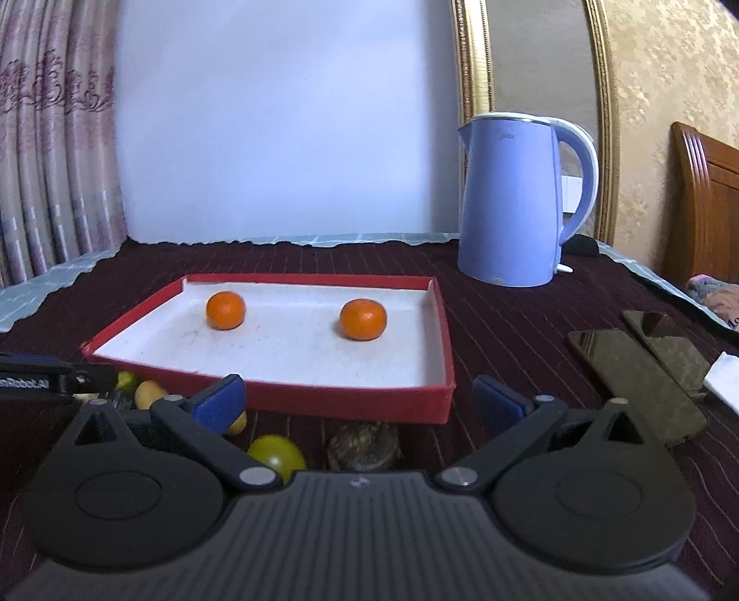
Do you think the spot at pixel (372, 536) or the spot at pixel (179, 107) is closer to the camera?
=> the spot at pixel (372, 536)
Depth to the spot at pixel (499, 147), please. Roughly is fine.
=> around 39 centimetres
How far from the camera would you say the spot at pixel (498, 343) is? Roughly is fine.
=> around 30 centimetres
